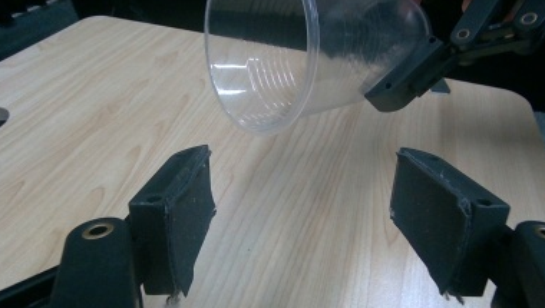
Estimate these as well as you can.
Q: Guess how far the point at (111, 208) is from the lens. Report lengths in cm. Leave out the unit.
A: 23.3
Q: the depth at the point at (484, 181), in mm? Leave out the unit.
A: 256
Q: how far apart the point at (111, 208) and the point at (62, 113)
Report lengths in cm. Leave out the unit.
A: 14.6
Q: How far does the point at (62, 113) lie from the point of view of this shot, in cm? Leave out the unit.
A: 31.4
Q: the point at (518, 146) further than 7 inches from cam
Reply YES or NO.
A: YES
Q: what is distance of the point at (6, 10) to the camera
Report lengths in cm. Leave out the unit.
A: 180.4
